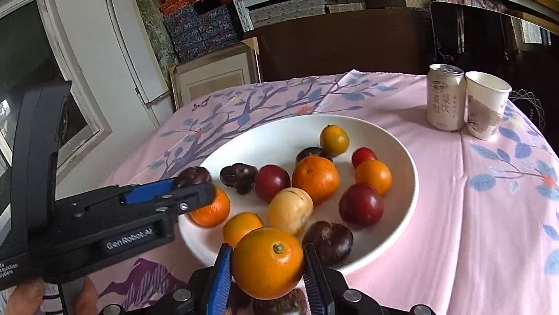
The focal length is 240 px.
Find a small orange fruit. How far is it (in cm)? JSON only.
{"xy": [267, 259], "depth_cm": 10.4}
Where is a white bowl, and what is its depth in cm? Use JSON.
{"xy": [276, 142], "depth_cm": 33.9}
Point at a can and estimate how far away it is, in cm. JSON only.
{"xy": [445, 79], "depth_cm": 23.2}
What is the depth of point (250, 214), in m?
0.213
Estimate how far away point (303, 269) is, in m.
0.110
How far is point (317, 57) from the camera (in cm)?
101.1
